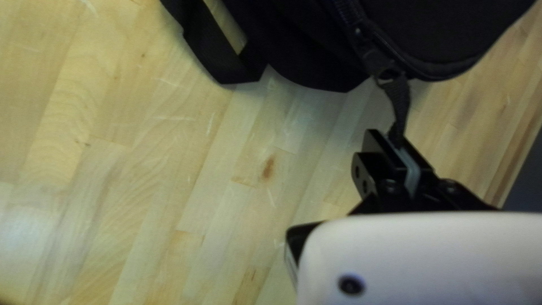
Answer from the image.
**Which one is more in the foreground, the spot at [78, 36] or the spot at [217, 74]? Use a full sentence.**
The nearer to the camera, of the spot at [78, 36] and the spot at [217, 74], is the spot at [78, 36].

**If you measured straight from the spot at [94, 231] to the spot at [217, 74] with a ruler, what would you get? Use a full sentence.**
The spot at [94, 231] and the spot at [217, 74] are 0.149 metres apart.

**Depth estimate for the spot at [135, 179], please. Use a full sentence.**
From the viewpoint of this photo, the spot at [135, 179] is 0.224 metres away.

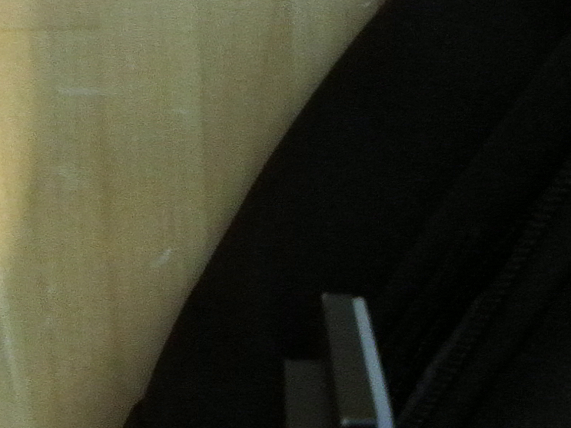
**Which one is more in the foreground, the spot at [469, 23] or the spot at [533, 220]? Use a full sentence.**
The nearer to the camera, of the spot at [469, 23] and the spot at [533, 220], is the spot at [533, 220].

**If you measured straight from the spot at [377, 113] to the spot at [530, 301] with a ruler, what would you get? Use a full sentence.**
The spot at [377, 113] and the spot at [530, 301] are 0.071 metres apart.

**Depth estimate for the spot at [530, 301], please. Use a full sentence.**
From the viewpoint of this photo, the spot at [530, 301] is 0.172 metres away.

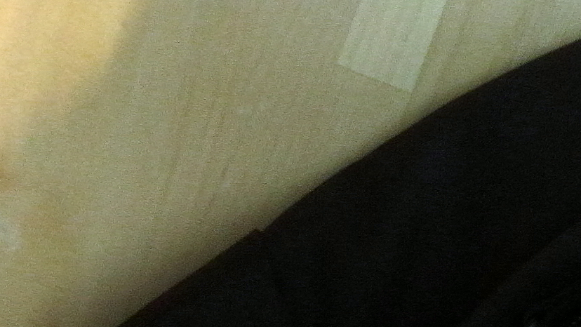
**If you measured straight from the spot at [350, 196] to the spot at [62, 273] with a ruler, what would you get? Use a full sentence.**
The spot at [350, 196] and the spot at [62, 273] are 0.092 metres apart.

**Depth estimate for the backpack @ [505, 191], please. Use a full sentence.**
From the viewpoint of this photo, the backpack @ [505, 191] is 0.242 metres away.

